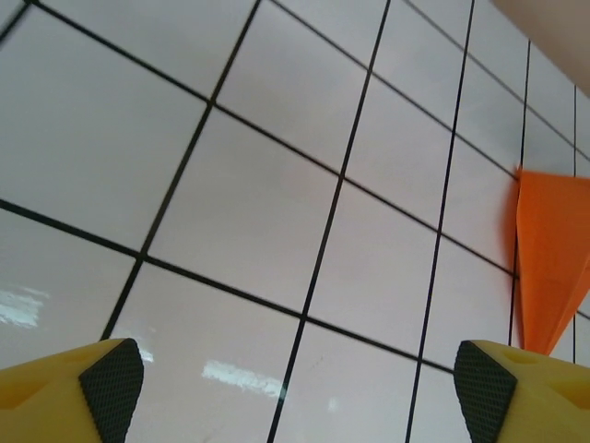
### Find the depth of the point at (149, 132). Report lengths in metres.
0.199

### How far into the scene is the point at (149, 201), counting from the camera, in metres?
0.192

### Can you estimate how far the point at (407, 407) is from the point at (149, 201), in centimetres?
21.1

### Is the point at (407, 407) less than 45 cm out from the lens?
yep

